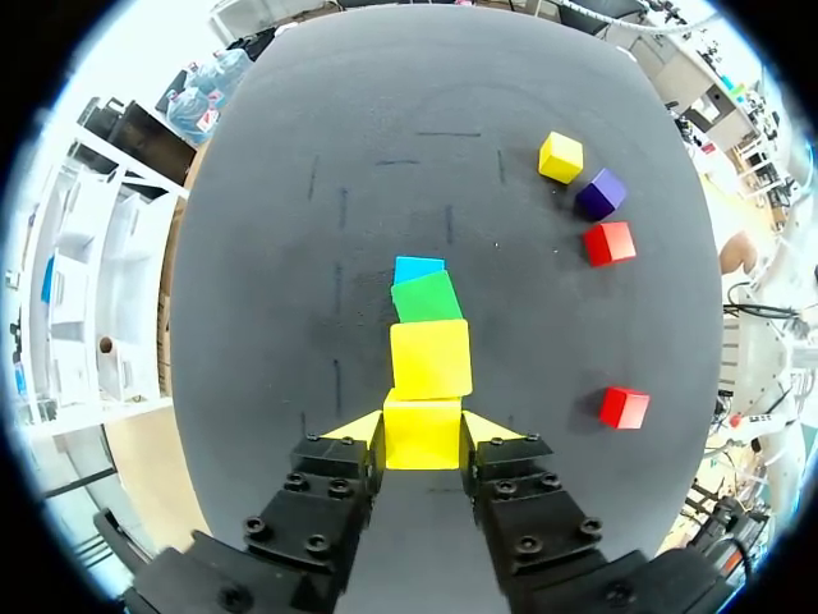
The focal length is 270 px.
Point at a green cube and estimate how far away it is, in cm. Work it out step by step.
Location: (424, 299)
Opposite edges: (398, 310), (454, 293)
Size in pixels = sqrt((454 - 398)^2 + (310 - 293)^2) = 59 px
Physical size: about 2.9 cm
Distance = focal length * physical size / size in pixels = 270 * 2.9 / 59 = 13.3 cm
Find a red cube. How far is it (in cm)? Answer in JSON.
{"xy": [623, 406], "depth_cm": 15.6}
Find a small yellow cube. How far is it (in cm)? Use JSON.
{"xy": [422, 429], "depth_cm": 9.8}
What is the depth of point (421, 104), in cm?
20.4
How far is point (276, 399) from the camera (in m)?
0.192
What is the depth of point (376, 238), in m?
0.197
